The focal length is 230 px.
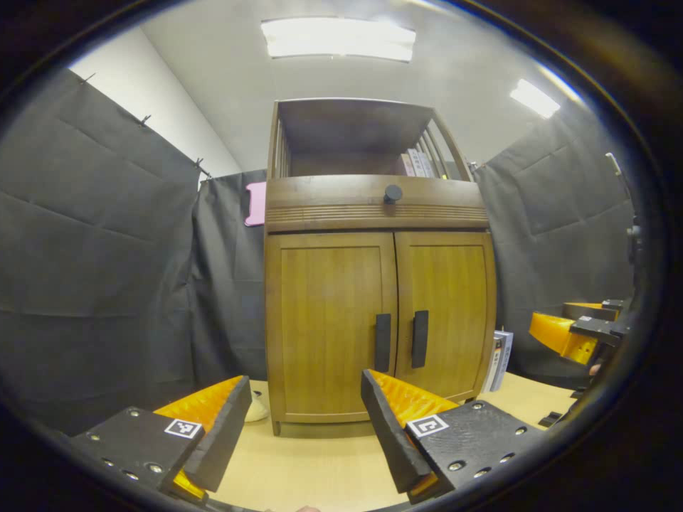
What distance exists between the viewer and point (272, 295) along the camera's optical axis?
26.5 centimetres

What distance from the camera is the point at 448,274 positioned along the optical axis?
0.949 feet

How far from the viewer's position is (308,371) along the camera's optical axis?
0.25 meters

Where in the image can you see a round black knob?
[392, 193]

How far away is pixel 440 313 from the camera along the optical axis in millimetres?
277

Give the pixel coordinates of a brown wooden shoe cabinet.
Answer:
[377,284]

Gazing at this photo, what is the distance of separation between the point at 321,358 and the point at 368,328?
72 millimetres

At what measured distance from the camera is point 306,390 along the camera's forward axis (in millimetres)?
245

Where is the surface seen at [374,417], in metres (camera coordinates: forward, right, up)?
(0.085, 0.022, -0.089)

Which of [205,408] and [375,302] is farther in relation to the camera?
[375,302]

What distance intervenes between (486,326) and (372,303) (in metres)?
0.19

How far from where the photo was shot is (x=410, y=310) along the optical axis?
277 mm

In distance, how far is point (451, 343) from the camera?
0.27m

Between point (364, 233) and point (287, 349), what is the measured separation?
194 millimetres

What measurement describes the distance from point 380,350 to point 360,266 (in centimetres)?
12.2

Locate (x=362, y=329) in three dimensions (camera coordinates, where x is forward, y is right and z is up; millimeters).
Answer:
(271, 29, -103)

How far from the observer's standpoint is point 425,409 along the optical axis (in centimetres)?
7.1

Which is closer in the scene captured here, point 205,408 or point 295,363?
point 205,408
